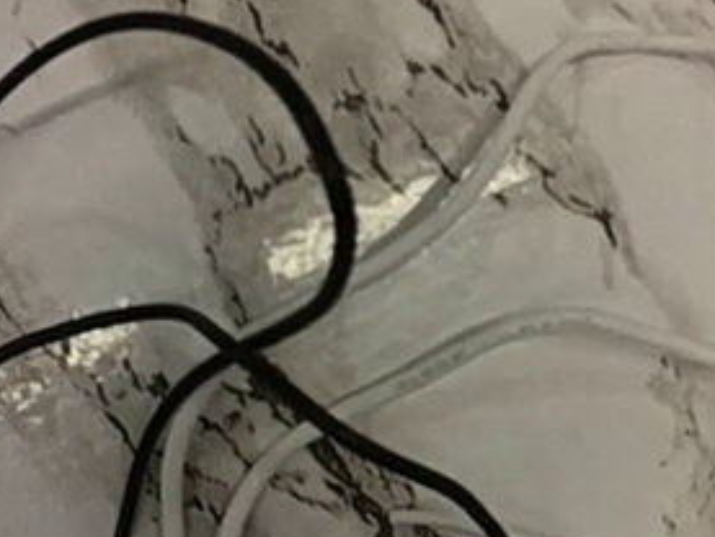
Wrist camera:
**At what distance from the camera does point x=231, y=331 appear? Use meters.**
approximately 0.110 meters

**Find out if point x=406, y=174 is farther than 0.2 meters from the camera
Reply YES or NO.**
NO

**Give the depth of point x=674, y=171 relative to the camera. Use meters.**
approximately 0.122 meters

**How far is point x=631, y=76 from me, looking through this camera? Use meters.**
approximately 0.122 meters

